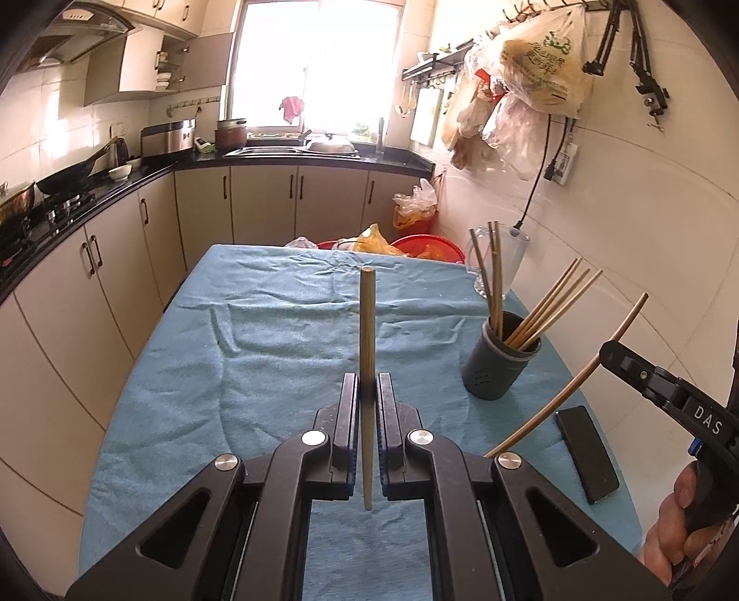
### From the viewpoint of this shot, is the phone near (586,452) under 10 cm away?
No.

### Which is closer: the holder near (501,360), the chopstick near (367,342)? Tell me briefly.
Going with the chopstick.

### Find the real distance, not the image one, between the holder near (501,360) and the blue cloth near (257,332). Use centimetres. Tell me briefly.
Roughly 33.2 cm.

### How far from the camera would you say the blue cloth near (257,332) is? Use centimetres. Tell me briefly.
The blue cloth near (257,332) sits about 39.1 cm away.

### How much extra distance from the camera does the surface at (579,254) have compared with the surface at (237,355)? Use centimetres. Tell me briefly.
16.6 cm, approximately.

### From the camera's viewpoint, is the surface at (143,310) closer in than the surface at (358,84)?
Yes.

